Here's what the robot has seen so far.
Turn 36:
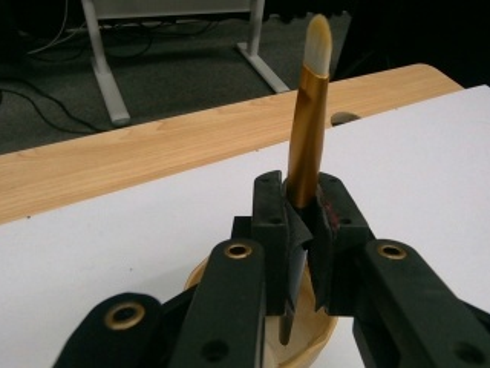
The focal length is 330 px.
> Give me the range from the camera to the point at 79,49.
5.5 feet
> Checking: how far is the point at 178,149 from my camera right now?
1.2 feet
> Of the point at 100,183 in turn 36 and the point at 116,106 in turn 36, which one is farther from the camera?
the point at 116,106 in turn 36
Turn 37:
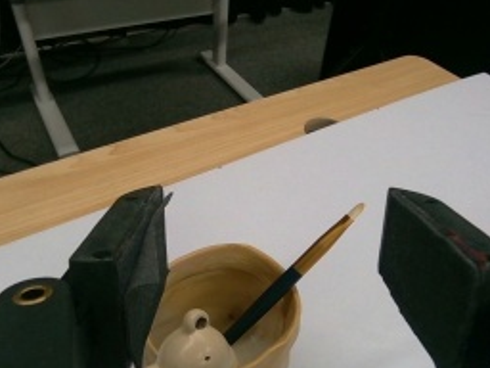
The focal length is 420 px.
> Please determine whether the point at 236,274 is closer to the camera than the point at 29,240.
yep
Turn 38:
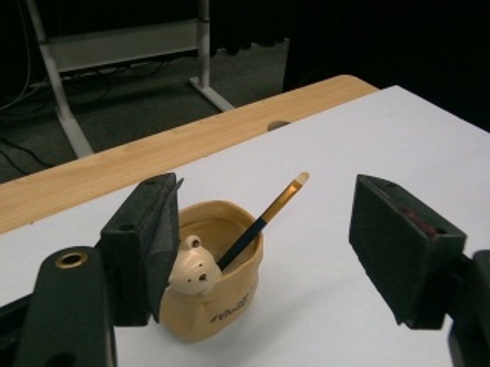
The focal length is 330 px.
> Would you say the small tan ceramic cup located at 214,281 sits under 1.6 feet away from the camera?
yep
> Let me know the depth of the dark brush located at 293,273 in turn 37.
0.7 feet
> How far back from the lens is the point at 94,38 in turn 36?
4.5 feet
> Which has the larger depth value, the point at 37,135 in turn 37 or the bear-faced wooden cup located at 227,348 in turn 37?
the point at 37,135 in turn 37
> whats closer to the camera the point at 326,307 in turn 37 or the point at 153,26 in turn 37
the point at 326,307 in turn 37
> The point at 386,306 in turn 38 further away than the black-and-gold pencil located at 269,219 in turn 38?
yep
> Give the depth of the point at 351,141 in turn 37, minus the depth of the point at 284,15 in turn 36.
-5.4 feet
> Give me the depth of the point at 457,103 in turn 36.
1.4 feet
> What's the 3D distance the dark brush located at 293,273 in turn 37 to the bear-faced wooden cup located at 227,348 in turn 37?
0.2 feet
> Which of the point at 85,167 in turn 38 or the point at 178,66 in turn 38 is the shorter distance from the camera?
the point at 85,167 in turn 38
